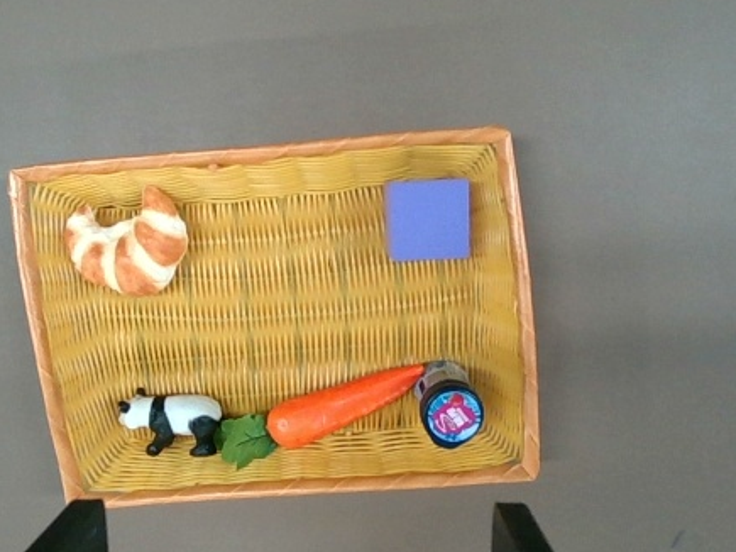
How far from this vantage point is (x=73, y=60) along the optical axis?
0.555 metres

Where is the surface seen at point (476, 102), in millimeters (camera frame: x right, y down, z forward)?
(92, -147, 566)

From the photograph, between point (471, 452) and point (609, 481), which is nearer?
point (471, 452)

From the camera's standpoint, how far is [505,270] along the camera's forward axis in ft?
1.726

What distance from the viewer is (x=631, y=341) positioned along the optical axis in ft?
1.935

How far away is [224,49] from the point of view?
0.557 meters

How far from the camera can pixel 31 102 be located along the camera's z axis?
55.8 centimetres

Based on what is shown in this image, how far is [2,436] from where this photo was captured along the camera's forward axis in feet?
1.923

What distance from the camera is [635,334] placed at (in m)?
0.589

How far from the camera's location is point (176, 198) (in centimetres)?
55.5

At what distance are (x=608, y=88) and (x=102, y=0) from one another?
43.6 cm

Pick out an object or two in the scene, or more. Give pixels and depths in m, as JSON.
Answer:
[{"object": "orange-yellow tray", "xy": [46, 371], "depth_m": 0.518}]

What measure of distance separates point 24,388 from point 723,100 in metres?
0.666

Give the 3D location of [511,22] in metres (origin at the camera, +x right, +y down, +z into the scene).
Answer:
(0.121, -0.213, 0.560)

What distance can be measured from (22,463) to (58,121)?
0.314 metres

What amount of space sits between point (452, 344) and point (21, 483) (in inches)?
16.53

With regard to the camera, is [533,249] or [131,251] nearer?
[131,251]
